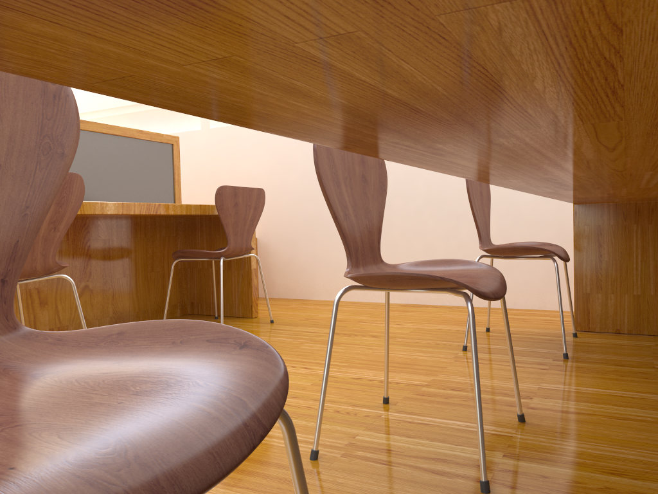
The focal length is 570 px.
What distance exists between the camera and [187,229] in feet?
10.7

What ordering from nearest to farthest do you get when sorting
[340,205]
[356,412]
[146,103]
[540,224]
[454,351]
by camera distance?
1. [146,103]
2. [340,205]
3. [356,412]
4. [454,351]
5. [540,224]

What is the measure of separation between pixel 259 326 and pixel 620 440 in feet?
6.06

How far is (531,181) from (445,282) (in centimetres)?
27

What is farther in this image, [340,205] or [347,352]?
[347,352]

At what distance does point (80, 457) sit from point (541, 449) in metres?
1.12

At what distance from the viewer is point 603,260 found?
2.44 meters

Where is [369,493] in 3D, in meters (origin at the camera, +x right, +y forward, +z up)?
(0.08, 1.05, -0.45)

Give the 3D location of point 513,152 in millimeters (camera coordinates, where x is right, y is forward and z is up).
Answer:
(167, 516, 85)

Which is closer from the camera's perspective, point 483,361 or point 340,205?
point 340,205

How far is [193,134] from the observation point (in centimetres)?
418

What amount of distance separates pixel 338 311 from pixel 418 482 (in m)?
2.17

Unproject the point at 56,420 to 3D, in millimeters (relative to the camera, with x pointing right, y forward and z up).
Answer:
(-192, 401, -122)

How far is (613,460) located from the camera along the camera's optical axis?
1168mm

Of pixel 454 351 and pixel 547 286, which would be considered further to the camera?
pixel 547 286

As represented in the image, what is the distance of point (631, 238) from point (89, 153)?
248 centimetres

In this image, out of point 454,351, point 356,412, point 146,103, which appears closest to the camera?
point 146,103

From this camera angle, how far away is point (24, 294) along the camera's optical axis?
239 centimetres

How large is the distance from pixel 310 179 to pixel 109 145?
1327mm

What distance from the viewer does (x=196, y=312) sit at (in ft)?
10.7

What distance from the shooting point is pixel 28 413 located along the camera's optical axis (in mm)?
421

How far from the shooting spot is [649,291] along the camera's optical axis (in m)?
2.36

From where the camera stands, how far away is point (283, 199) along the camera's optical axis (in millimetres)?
3851
